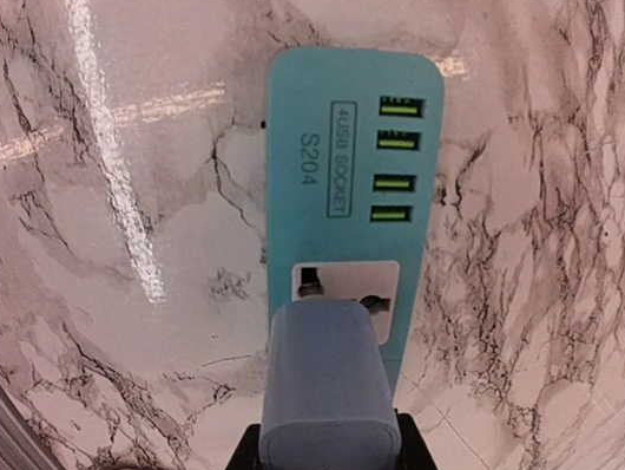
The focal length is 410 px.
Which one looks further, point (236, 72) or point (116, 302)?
point (116, 302)

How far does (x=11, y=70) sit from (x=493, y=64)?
175 millimetres

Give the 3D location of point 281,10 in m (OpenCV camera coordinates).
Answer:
(-0.010, -0.072, 0.116)

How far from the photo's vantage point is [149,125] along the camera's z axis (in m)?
0.126

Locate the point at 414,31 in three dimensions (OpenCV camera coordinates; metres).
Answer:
(0.035, -0.069, 0.123)

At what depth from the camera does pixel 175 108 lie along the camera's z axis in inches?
4.94

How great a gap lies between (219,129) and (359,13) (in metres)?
0.060

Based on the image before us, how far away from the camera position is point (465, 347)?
186 millimetres

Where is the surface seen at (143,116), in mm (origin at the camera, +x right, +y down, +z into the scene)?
(-57, -40, 125)

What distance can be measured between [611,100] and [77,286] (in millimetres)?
244

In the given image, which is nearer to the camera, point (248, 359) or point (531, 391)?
point (248, 359)

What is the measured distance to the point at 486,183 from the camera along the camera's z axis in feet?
0.493

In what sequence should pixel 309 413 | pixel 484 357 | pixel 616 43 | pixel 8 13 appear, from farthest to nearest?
pixel 484 357
pixel 616 43
pixel 8 13
pixel 309 413

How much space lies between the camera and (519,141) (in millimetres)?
144

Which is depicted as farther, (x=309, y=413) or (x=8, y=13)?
(x=8, y=13)

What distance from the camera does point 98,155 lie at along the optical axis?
128 mm

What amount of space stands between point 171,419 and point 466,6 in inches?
8.83

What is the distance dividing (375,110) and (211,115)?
56 mm

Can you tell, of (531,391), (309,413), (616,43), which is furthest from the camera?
(531,391)

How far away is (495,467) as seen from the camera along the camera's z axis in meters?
0.248

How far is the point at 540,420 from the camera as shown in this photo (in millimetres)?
230

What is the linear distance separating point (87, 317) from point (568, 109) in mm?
221

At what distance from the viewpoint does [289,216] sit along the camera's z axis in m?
0.114
